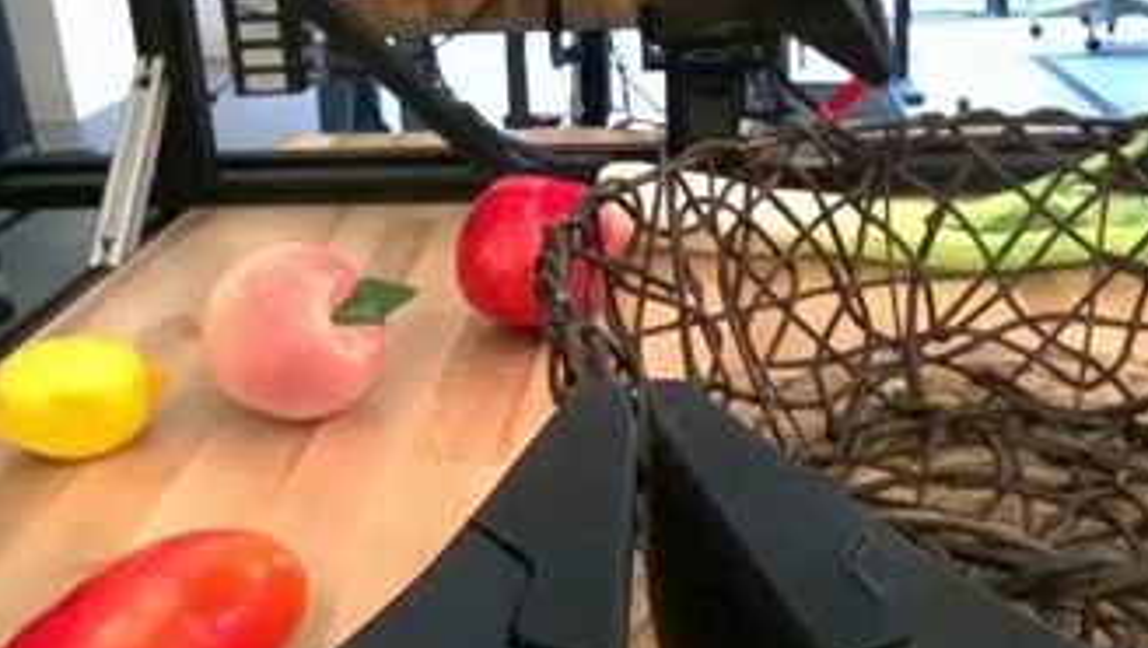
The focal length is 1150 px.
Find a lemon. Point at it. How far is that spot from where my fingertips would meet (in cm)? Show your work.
Where the fingertips would meet: pixel (661, 453), depth ≈ 10.9 cm
Lemon: pixel (75, 383), depth ≈ 46.7 cm
Forward = object depth - fingertip depth = 46.7 - 10.9 = 35.8 cm
Right of the fingertips ≈ -20.6 cm
Down from the fingertips ≈ 3.3 cm
Total distance = √(forward² + right² + down²) = √(35.8² + (-20.6)² + 3.3²) = 41.4 cm
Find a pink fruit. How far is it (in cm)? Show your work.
Pixel: (292, 362)
Opposite edges: (215, 291), (378, 373)
Size in the image = √((378 - 215)² + (373 - 291)²) = 182 px
Physical size ≈ 7.8 cm
Depth = focal length · physical size / size in the image = 1150 · 7.8 / 182 = 49.3 cm
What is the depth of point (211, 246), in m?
0.717
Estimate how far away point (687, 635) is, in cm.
8.6
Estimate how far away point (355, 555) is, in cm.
40.7
